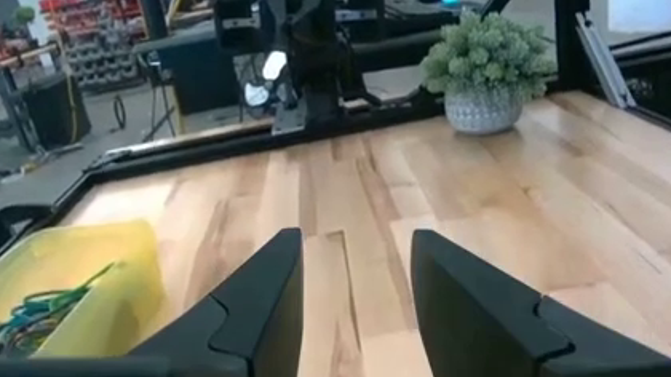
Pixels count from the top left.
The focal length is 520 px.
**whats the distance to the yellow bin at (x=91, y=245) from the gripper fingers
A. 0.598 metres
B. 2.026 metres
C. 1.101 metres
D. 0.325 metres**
D

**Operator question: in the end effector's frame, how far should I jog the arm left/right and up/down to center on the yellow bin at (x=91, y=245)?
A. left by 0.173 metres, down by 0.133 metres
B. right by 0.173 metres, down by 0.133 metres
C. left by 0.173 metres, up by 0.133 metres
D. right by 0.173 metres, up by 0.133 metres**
A

